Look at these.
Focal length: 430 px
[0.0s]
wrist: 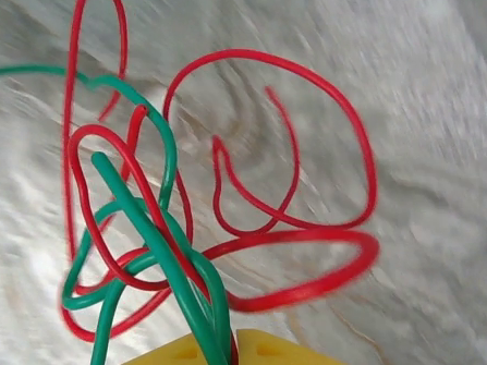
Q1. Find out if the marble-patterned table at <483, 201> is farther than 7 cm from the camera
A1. Yes

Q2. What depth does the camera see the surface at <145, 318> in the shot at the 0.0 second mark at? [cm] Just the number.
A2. 17.2

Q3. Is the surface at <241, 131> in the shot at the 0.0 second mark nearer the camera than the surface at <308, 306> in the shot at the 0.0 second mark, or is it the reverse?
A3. surface at <308, 306> in the shot at the 0.0 second mark

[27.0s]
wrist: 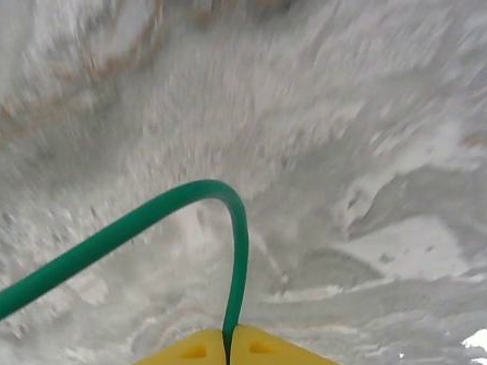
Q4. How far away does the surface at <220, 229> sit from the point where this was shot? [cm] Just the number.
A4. 14.2

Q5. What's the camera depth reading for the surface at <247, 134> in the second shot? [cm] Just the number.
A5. 14.0

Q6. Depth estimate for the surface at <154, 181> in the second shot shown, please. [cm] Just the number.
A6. 14.6

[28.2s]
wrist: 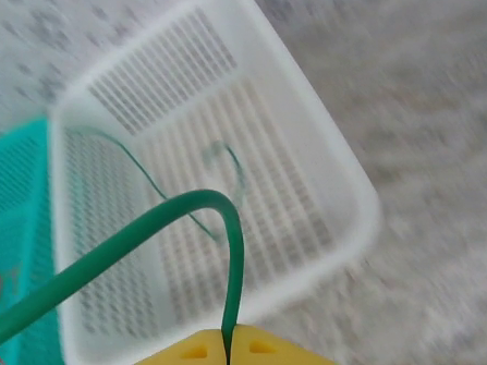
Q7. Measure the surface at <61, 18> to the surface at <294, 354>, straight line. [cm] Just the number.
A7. 47.7

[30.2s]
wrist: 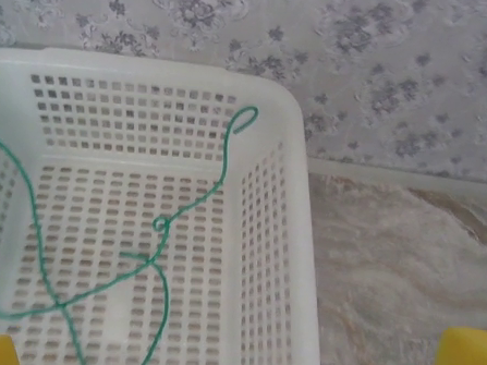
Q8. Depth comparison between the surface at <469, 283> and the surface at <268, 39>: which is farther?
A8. surface at <469, 283>

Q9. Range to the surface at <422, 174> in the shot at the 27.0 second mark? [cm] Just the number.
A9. 13.1

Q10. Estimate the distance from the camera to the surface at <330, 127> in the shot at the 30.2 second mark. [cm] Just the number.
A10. 41.9

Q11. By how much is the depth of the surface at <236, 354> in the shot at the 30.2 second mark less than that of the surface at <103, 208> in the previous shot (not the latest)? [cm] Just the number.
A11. 10.7

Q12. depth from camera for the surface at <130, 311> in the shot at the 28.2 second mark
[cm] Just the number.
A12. 38.6

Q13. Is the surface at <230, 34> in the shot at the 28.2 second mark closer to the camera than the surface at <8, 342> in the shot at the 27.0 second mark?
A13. No

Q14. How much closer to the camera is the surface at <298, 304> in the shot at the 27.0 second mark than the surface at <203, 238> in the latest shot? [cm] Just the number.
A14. 24.3

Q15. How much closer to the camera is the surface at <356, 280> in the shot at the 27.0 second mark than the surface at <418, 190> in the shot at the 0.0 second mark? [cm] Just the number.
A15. 2.4

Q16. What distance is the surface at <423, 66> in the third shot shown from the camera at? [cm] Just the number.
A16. 41.8

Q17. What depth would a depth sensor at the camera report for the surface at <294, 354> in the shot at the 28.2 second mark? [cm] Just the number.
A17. 7.7

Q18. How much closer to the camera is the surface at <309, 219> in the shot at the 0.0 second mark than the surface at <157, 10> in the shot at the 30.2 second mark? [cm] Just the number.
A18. 13.4

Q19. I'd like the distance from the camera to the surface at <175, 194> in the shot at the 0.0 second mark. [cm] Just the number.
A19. 18.5

